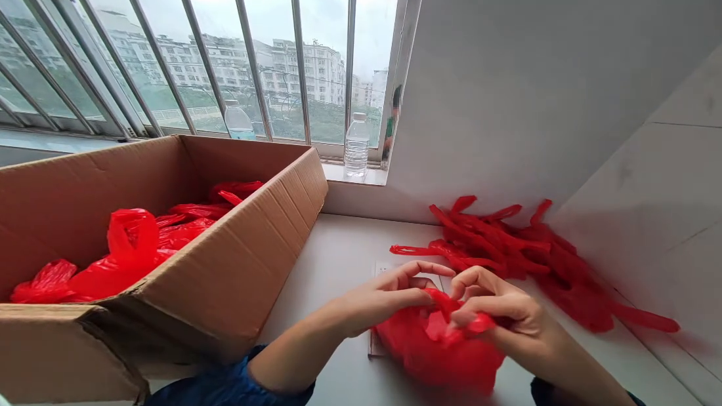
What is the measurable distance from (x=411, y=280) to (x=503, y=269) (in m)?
0.345

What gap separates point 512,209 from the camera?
0.572m

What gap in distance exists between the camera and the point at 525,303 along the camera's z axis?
0.172 m

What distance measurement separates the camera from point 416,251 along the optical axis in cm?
49.0

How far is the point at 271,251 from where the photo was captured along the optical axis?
0.283 m

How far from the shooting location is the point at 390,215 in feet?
2.094

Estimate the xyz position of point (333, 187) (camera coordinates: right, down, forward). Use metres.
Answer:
(-0.081, -0.062, 0.620)

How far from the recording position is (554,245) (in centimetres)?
47.9

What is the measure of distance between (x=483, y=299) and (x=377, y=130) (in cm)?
70.7

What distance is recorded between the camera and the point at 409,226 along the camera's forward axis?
0.626m

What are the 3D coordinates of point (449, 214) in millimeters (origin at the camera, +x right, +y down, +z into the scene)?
(266, 44, 601)

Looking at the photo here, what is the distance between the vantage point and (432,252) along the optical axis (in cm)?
47.9

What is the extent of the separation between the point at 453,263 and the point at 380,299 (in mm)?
298

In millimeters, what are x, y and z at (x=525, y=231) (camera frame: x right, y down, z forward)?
(489, 112, 576)

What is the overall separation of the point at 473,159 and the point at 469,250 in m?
0.343

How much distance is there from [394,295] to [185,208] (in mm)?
524

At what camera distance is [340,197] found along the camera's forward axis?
631 mm
